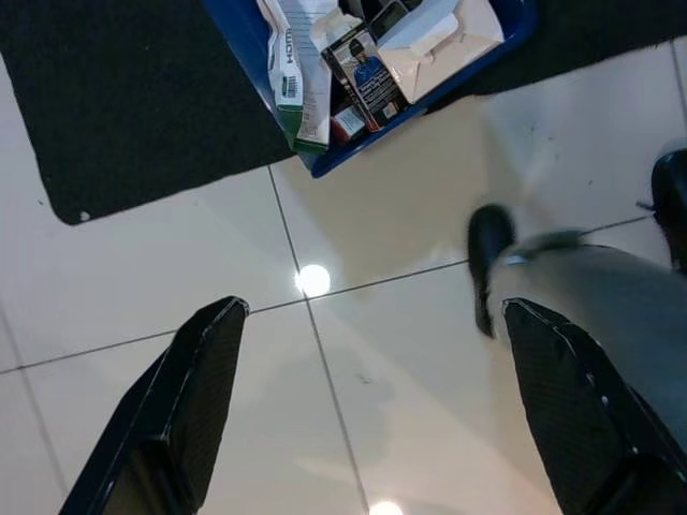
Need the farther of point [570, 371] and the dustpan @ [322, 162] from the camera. dustpan @ [322, 162]
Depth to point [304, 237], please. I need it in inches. 27.2
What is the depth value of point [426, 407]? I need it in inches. 26.7
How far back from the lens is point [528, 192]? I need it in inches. 24.1
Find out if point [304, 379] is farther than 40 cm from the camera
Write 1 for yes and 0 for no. 1
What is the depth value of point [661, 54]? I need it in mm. 558
